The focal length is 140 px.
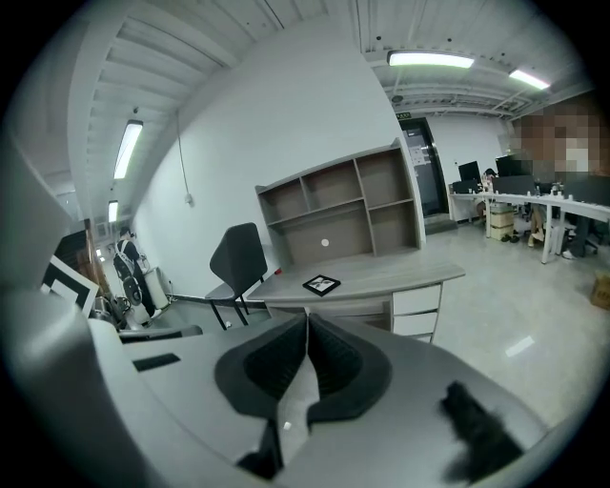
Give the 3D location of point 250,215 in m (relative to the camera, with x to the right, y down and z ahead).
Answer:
(-0.463, -0.231, 1.110)

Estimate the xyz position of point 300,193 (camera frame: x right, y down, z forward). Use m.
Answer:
(-0.044, -0.338, 0.931)

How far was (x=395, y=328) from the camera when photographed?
547 mm

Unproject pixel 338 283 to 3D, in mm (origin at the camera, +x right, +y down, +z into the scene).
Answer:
(138, 171, 608)

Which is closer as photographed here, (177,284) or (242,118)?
(242,118)

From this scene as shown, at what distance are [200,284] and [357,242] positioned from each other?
205.0 centimetres

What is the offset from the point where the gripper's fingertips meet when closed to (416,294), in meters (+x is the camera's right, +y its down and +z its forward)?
(0.429, 0.140, 0.358)

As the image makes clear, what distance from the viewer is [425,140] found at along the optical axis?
0.92m

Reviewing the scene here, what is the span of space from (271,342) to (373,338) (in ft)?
0.18

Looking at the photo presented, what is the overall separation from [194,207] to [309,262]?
1398 millimetres

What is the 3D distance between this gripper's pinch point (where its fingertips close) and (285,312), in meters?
0.87

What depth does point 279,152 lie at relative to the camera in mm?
896

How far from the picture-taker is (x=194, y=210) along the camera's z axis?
1335mm

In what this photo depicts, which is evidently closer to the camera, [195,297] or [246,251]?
[246,251]

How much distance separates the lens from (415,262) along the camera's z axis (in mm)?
576

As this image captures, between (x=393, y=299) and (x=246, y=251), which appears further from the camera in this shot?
(x=246, y=251)

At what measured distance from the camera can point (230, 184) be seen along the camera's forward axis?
1.10m

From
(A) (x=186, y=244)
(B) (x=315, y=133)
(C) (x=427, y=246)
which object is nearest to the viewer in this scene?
(C) (x=427, y=246)

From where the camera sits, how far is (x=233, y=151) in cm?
100.7

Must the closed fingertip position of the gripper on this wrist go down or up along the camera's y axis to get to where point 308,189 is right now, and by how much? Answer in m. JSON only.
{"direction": "up", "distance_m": 0.391}

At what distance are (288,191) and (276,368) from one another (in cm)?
99.4

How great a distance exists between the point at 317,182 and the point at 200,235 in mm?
1406

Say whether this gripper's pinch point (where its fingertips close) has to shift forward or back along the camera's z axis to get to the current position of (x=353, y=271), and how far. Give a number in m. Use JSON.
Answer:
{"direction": "forward", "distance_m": 0.594}

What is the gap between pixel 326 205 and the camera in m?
0.90

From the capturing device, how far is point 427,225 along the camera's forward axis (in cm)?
90.1

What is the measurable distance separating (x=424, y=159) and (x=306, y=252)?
1.36 meters

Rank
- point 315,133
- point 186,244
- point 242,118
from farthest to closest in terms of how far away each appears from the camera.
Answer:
1. point 186,244
2. point 242,118
3. point 315,133
